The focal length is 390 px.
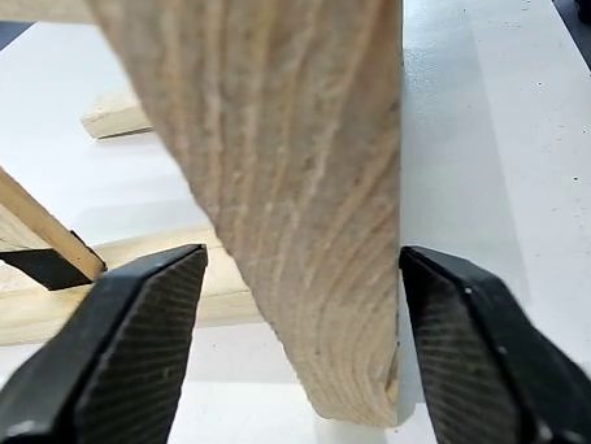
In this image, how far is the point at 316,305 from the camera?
0.08m

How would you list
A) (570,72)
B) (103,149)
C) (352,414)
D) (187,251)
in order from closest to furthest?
(187,251) → (352,414) → (570,72) → (103,149)

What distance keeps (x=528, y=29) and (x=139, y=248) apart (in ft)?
0.83

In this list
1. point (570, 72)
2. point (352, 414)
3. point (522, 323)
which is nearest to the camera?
point (522, 323)

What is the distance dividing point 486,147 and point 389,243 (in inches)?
5.63

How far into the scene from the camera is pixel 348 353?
90mm

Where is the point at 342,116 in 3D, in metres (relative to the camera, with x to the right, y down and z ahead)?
(0.007, -0.015, 0.057)

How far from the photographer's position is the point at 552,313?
12.7 cm

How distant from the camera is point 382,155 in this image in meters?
0.06

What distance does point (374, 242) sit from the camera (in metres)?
0.07

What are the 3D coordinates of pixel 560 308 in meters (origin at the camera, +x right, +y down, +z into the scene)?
(0.088, 0.029, 0.127)

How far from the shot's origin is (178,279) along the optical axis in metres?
0.08

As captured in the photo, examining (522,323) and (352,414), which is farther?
(352,414)

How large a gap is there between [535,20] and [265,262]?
0.858ft

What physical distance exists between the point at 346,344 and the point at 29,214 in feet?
0.43

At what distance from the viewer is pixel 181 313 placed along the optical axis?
0.08 meters

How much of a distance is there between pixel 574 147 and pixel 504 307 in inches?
5.68

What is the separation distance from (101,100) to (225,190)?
29.6 centimetres

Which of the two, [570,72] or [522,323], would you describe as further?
[570,72]

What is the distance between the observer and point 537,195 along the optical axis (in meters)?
0.16

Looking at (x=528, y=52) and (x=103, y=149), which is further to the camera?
(x=103, y=149)

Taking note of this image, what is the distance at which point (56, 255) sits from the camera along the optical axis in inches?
6.45

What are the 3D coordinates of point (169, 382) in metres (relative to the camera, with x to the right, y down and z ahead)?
(-0.025, 0.032, 0.077)
